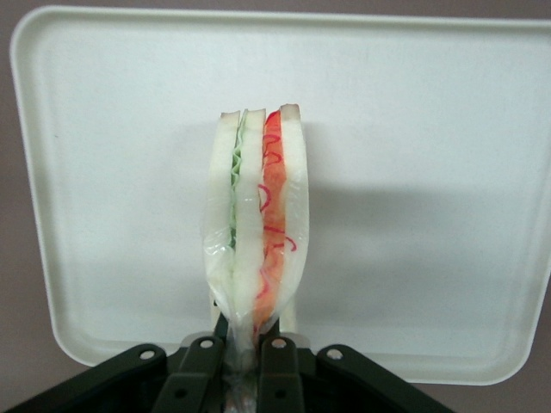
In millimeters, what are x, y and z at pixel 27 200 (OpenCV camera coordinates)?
(-191, -8, 252)

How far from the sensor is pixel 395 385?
0.095 meters

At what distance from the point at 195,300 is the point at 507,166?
0.252 meters

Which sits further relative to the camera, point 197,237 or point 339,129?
point 197,237

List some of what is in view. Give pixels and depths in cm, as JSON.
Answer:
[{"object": "sandwich", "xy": [256, 216], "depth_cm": 14.0}, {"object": "tray", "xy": [430, 129], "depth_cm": 22.8}]

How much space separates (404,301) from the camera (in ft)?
0.857

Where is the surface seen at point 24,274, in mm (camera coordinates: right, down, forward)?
(-204, 51, 267)

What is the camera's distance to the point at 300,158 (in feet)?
0.499

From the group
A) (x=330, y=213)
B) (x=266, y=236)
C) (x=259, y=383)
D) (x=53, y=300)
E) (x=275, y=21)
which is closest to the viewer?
(x=259, y=383)

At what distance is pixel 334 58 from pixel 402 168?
0.088m

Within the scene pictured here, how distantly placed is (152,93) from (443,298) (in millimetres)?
264

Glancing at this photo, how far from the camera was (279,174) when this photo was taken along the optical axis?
5.82 inches

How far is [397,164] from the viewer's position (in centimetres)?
23.5

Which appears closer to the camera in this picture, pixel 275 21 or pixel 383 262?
pixel 275 21

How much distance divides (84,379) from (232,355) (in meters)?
0.049

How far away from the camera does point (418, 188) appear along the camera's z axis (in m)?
0.239

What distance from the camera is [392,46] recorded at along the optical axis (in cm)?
21.6

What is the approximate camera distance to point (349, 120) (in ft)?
0.751
